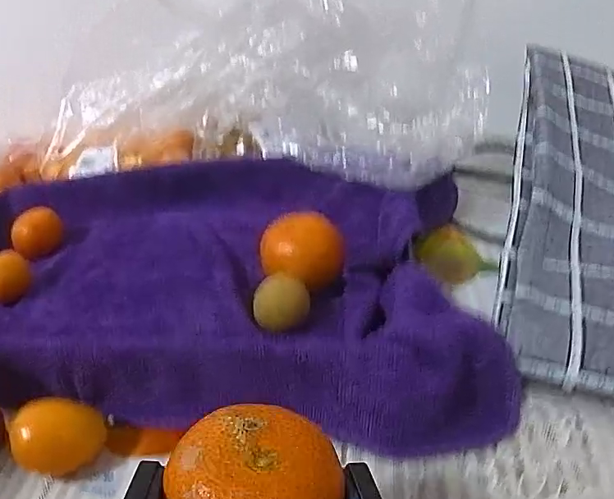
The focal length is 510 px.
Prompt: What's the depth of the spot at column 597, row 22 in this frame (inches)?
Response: That's 17.5 inches.

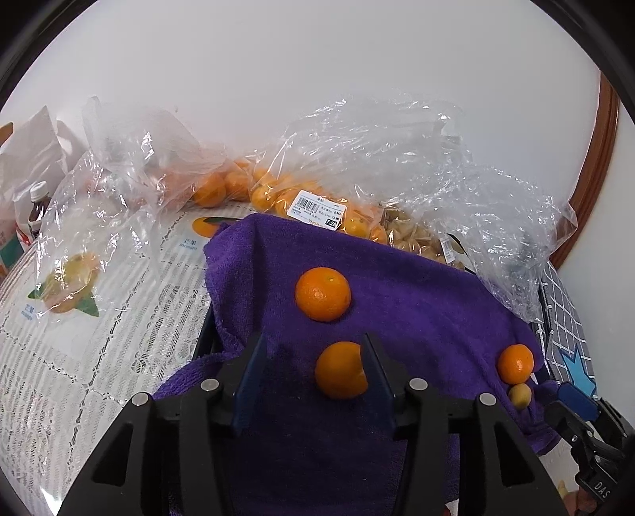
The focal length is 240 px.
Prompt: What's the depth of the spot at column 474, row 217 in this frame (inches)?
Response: That's 10.5 inches.

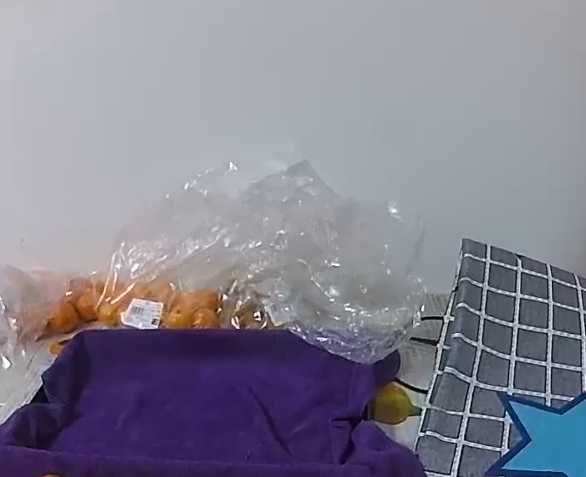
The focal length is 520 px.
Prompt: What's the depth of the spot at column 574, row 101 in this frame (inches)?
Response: That's 24.8 inches.

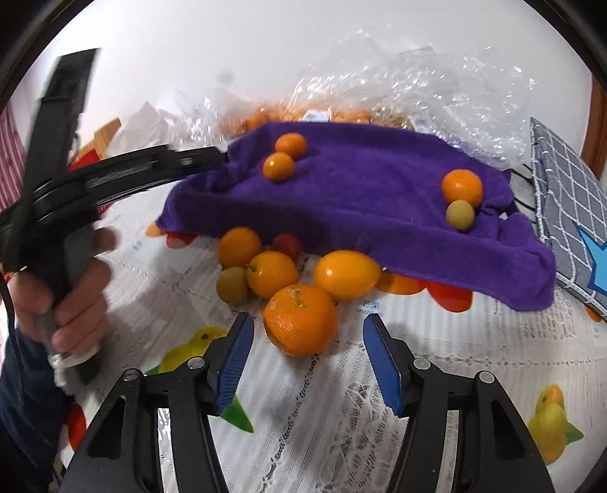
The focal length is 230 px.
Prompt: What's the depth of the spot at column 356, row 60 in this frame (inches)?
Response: That's 11.9 inches.

